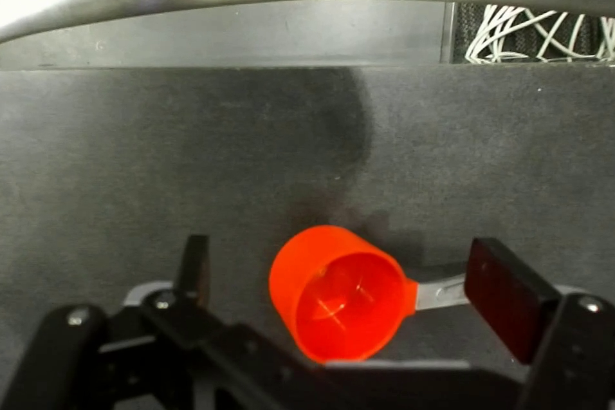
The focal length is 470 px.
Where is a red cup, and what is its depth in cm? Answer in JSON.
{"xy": [343, 291], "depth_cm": 22.7}
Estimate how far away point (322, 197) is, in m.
0.221
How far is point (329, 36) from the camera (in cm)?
100.1
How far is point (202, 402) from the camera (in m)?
0.096
